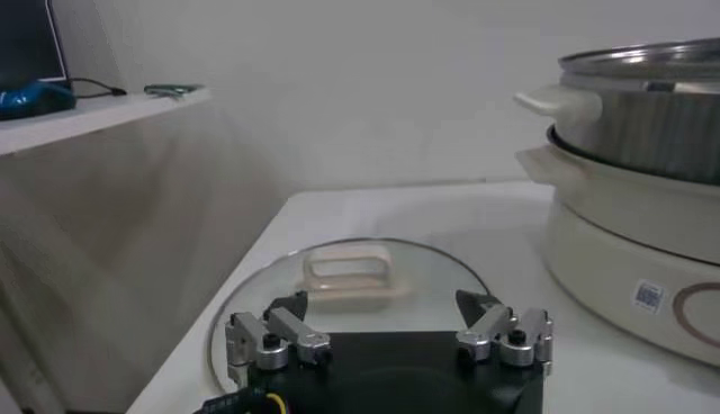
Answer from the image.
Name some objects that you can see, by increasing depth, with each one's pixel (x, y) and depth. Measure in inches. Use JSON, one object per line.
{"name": "metal steamer pot", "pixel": [650, 109], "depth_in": 9.6}
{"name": "white electric cooker", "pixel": [640, 251], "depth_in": 11.0}
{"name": "glass lid", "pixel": [363, 285], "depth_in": 14.0}
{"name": "blue computer mouse", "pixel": [37, 98], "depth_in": 14.9}
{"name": "glass lid", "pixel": [699, 59], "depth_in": 15.6}

